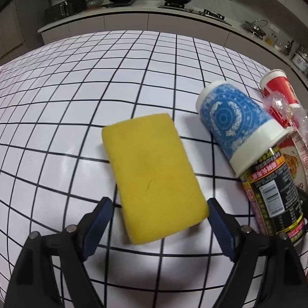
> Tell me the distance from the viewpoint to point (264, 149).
0.097 m
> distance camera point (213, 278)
0.095 m
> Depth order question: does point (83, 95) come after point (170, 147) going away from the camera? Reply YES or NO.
YES
